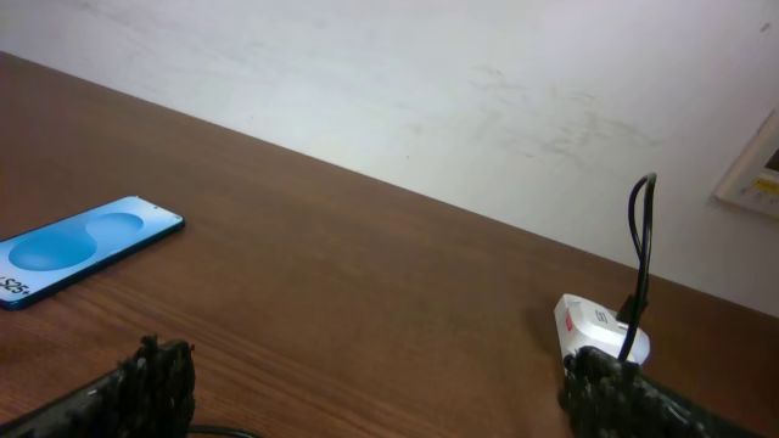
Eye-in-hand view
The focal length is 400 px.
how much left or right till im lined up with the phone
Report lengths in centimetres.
26.7 cm to the left
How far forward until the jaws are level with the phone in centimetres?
21.0 cm
